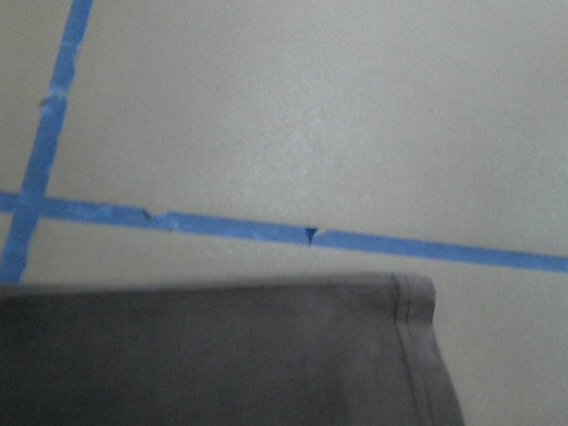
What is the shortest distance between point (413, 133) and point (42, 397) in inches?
9.27

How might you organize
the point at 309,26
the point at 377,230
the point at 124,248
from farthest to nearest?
the point at 309,26, the point at 377,230, the point at 124,248

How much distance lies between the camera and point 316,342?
0.203 m

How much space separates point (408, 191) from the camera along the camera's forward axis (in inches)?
10.35

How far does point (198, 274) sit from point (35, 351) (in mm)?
68

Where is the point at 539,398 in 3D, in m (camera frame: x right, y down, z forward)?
(0.127, 0.093, 0.226)

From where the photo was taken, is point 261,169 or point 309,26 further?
point 309,26

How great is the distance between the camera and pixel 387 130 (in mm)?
280

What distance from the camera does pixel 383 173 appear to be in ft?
0.864

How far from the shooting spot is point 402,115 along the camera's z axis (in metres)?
0.290

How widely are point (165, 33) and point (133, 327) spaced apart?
0.169 metres

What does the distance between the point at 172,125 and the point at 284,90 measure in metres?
0.072

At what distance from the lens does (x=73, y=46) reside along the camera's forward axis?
0.242 m

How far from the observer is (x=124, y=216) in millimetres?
208

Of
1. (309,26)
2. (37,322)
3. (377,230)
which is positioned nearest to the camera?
(37,322)

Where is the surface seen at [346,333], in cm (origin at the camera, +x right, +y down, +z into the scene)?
(2.9, 5.5, 20.9)

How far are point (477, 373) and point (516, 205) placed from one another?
0.114m

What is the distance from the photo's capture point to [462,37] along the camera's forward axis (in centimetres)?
34.7

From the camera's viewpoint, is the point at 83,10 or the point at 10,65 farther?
the point at 83,10

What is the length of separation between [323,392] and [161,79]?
17.8cm

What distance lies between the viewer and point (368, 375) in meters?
0.203

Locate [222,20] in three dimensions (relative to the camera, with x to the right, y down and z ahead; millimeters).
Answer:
(-38, -118, 282)
